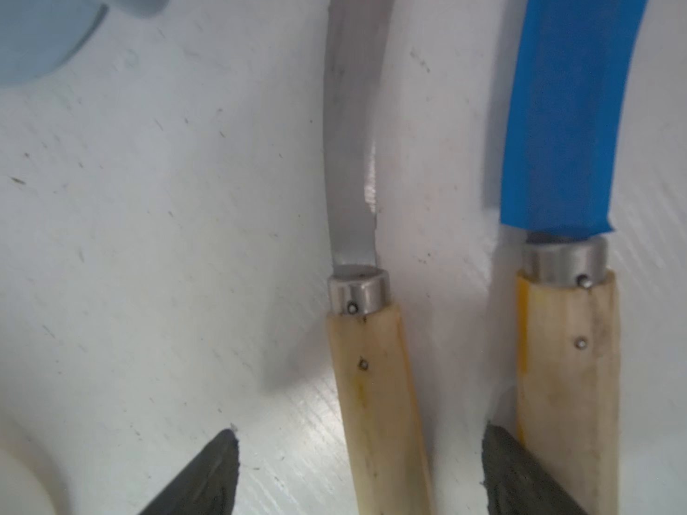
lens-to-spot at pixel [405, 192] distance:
8.4 cm
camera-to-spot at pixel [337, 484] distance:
10.2 cm
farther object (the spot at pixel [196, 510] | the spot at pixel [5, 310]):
the spot at pixel [5, 310]
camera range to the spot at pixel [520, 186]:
7.5 cm
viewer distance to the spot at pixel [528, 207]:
7.4 cm
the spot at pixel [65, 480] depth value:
11.8 cm
